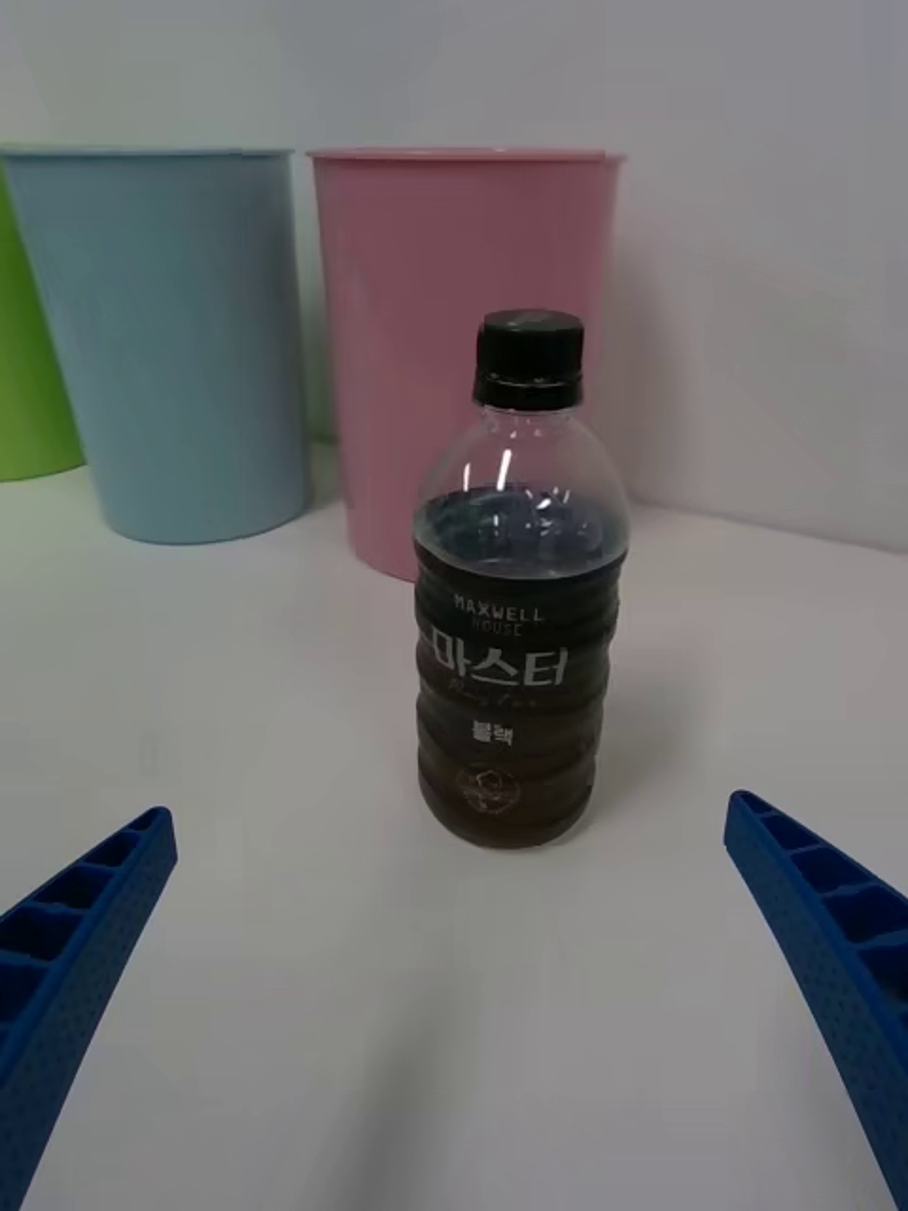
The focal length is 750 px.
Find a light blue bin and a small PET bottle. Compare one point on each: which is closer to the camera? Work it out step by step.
Light blue bin: at (184, 341), depth ≈ 42.1 cm
Small PET bottle: at (521, 617), depth ≈ 21.8 cm
Comparison: 21.8 < 42.1
Closer: small PET bottle
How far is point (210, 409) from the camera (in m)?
0.447
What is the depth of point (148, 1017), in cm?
22.4
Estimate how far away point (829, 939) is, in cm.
10.0
